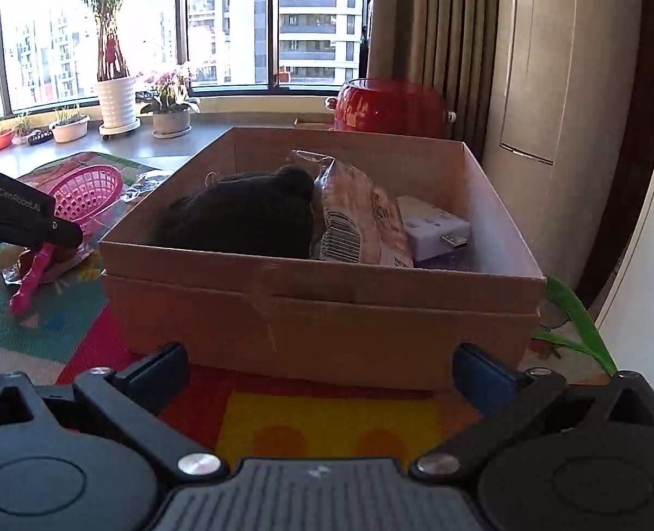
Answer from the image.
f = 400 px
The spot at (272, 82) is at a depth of 262 centimetres.
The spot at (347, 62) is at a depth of 257 centimetres.
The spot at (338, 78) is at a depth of 264 centimetres.
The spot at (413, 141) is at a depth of 30 centimetres.
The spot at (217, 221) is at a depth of 20 centimetres.
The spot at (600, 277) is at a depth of 89 centimetres.
